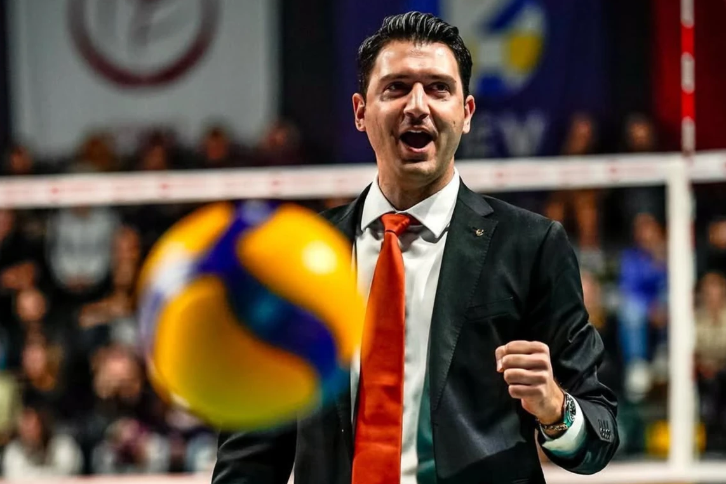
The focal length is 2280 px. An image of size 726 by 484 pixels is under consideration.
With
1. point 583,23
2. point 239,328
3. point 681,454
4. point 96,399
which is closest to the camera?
point 239,328

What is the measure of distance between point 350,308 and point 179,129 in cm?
1409

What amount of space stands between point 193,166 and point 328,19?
104 inches

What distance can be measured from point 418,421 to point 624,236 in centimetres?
784

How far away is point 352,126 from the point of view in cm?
1673

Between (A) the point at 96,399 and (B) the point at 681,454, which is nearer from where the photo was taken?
(B) the point at 681,454

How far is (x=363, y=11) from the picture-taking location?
55.1 feet

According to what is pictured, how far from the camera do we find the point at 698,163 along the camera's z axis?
8307mm

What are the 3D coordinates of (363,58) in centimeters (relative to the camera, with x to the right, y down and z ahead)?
(0, -35, 438)

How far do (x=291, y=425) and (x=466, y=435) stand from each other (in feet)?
1.58

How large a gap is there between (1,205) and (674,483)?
2877mm

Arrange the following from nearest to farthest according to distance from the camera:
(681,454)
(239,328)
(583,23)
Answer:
1. (239,328)
2. (681,454)
3. (583,23)

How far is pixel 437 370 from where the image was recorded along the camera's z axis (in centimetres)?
386

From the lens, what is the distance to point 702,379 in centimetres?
1139

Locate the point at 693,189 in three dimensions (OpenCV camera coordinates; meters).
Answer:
(1.99, -0.31, 13.71)

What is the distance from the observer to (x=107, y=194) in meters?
8.97

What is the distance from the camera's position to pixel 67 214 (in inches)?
522

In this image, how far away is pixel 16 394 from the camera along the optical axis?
11.1 metres

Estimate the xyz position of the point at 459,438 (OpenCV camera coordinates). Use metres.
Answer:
(0.16, 0.33, 3.78)

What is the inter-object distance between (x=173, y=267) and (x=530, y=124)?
12998 mm

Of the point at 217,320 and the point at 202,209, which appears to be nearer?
the point at 217,320

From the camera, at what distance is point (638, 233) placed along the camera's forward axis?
11.4 m

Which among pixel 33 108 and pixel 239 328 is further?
pixel 33 108
